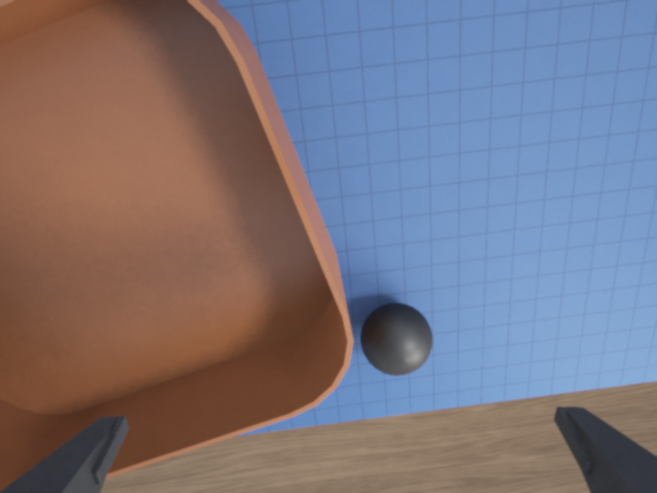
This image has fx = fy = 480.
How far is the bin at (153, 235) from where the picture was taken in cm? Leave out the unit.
25.2

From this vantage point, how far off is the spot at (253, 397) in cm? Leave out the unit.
24.8

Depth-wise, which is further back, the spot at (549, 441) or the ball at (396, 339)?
spot at (549, 441)

